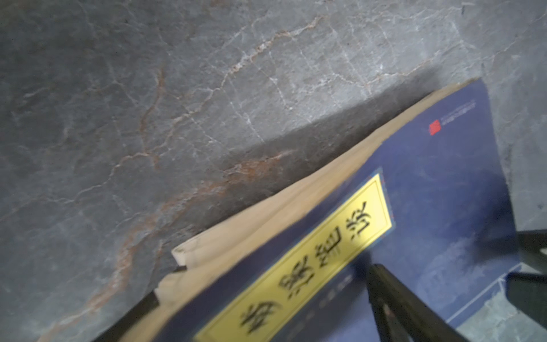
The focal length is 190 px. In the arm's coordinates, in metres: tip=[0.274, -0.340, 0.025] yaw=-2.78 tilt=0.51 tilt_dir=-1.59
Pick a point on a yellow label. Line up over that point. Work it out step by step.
Yellow label: at (304, 274)
Where the gripper would land: (275, 279)
Error right in the image ≈ 0.010 m
Error up in the image ≈ 0.008 m
Image right, in the arm's axes = (cos(yaw), sin(yaw)) = (cos(-2.78), sin(-2.78)) = (-0.935, -0.354)
Image up, in the arm's axes = (-sin(yaw), cos(yaw)) = (0.354, -0.935)
Move = error right × image right + error up × image up = 0.010 × (-0.935, -0.354) + 0.008 × (0.354, -0.935) = (-0.007, -0.011) m
Goal = tip + move = (0.274, -0.340) + (-0.007, -0.011) = (0.267, -0.351) m
Distance to move = √((-0.007)² + (-0.011)²) = 0.013 m
Lined up already (within 0.02 m)? 0.013 < 0.02, so yes
